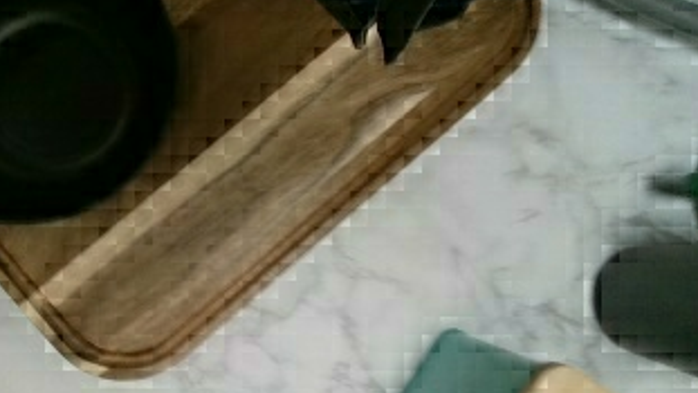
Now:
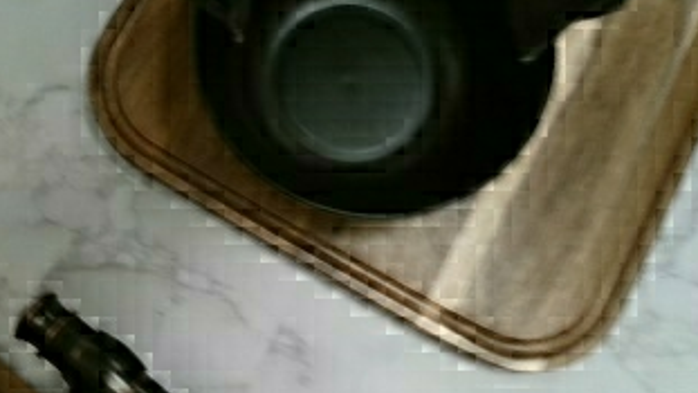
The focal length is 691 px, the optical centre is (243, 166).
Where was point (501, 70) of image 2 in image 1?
[148, 131]
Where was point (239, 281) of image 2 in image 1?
out of view
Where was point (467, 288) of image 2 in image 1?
[73, 292]
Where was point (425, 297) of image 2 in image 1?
[37, 287]
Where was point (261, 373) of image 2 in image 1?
out of view
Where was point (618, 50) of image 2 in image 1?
[282, 149]
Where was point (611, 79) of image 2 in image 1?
[267, 169]
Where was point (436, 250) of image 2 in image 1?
[64, 252]
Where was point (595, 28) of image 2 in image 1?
[273, 125]
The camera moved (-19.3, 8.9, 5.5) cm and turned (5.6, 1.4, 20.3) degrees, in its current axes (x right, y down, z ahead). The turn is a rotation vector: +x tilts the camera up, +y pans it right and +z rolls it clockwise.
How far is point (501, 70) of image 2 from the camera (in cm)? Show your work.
Match in image 1: (148, 131)
Lens distortion: small
With the camera's turn undone = (148, 131) rotated by (-5.6, -1.4, -20.3) degrees = (136, 236)
Parallax in x = 136 - 501 = -365 px
Pixels from centre = 136 - 243 = -107 px
Depth = (focal length * move right - pixels from centre * move ahead) / parallax = (691 * (-19.3) - (-107) * 5.5) / (-365) = (-13336.3 - (-588.5)) / (-365) = -12747.8 / (-365) = 34.9 cm
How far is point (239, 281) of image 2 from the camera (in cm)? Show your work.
Match in image 1: out of view, so can't triangulate
Estimated depth ≈ 38.1 cm
